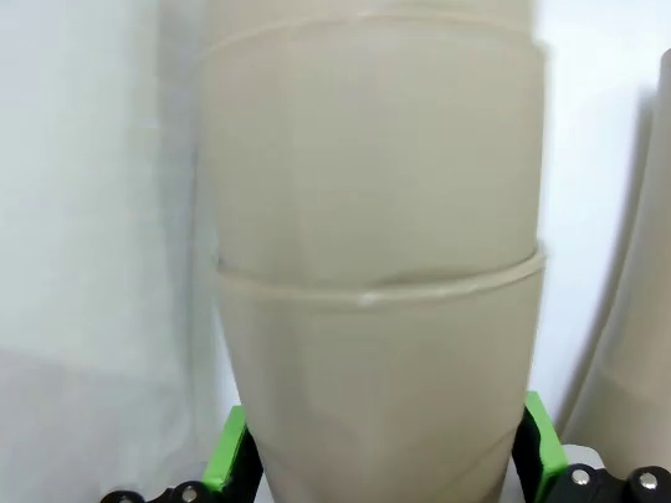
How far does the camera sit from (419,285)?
8.2cm

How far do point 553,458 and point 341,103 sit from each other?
96 mm

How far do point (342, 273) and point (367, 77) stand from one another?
35mm

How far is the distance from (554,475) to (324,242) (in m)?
0.079

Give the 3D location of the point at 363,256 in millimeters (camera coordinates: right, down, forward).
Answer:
(5, 1, 81)

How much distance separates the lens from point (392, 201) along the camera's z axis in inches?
3.10

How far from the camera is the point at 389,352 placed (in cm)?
8.6

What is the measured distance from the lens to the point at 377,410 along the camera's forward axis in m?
0.091

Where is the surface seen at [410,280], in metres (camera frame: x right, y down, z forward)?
(0.014, 0.005, 0.082)

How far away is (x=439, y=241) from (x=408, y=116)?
0.024 metres

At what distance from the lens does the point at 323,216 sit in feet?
0.265

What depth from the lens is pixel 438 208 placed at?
80mm

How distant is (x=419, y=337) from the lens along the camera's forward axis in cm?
8.5

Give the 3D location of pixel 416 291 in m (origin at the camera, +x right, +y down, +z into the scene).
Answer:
(0.015, 0.007, 0.082)

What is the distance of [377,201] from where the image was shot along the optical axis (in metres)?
0.079

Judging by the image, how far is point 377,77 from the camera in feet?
0.230
